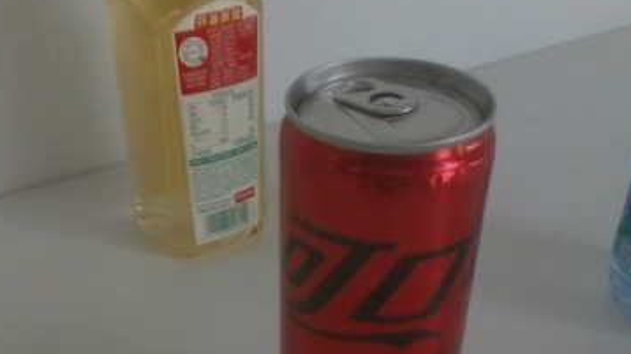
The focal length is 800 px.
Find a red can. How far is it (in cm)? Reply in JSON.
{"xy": [388, 136], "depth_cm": 18.7}
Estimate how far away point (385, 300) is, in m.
0.20
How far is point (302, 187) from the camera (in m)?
0.20
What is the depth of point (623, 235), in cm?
35.2
